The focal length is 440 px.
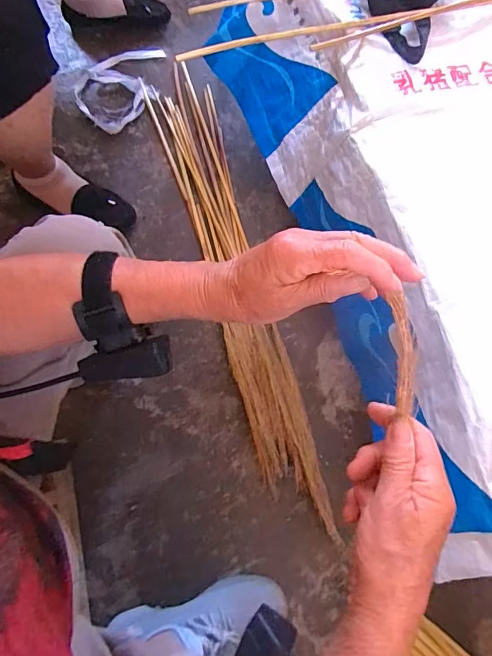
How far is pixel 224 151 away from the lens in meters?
0.88

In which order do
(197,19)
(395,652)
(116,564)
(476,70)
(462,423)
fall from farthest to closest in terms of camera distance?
(197,19)
(116,564)
(476,70)
(462,423)
(395,652)

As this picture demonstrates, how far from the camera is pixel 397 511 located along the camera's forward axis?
29.8cm

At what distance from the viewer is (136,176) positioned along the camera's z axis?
86.4 centimetres

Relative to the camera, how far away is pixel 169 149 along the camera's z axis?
0.88 m

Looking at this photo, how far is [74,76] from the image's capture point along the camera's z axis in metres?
0.90

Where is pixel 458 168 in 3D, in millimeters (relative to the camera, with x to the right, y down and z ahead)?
(274, -210, 536)

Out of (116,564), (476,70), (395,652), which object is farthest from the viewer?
(116,564)

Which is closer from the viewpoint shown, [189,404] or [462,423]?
[462,423]

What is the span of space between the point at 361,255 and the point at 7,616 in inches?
11.71

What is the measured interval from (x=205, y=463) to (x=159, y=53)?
85.2 cm

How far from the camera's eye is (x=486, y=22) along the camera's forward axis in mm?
589

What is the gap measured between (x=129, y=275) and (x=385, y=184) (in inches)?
14.22

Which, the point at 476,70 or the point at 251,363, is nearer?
the point at 476,70

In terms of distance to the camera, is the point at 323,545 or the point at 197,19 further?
the point at 197,19

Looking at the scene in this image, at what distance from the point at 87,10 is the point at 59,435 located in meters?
0.89

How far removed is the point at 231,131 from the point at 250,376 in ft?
1.70

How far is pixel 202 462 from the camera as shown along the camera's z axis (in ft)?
2.44

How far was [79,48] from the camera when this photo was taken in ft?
3.02

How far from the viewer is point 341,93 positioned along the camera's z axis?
58.4cm

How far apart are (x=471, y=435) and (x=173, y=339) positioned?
47.6 centimetres

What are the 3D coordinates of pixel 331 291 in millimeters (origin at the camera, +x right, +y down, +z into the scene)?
(57, -28, 292)

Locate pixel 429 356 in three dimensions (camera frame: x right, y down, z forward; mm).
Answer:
(208, 24, 511)
